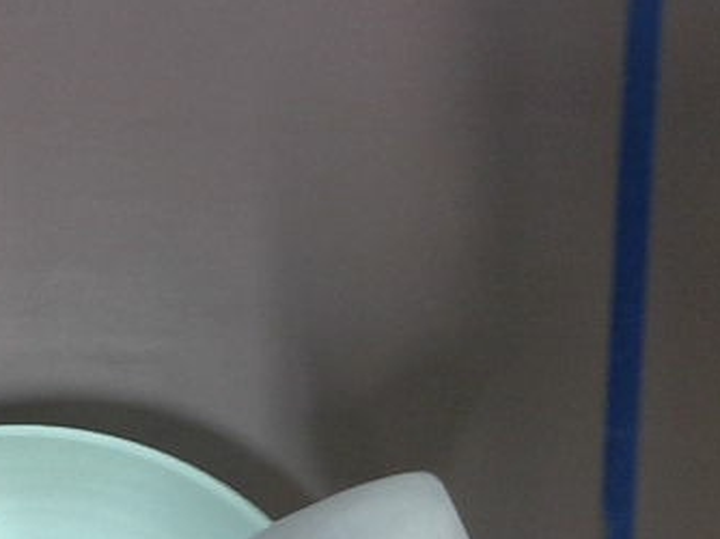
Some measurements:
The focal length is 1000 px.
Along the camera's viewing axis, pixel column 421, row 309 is 12.0 inches out.
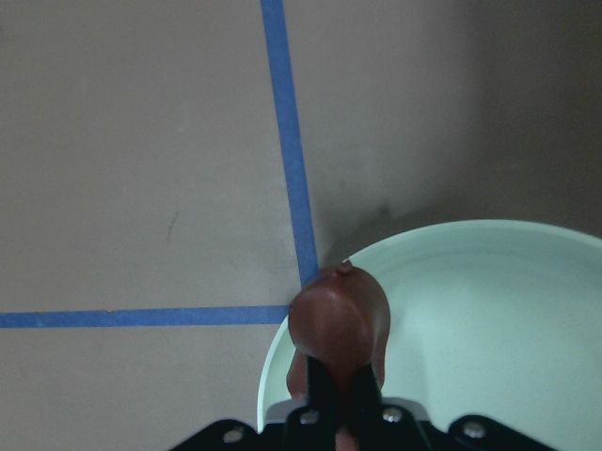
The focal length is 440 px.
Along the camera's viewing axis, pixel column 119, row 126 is 8.6 inches out.
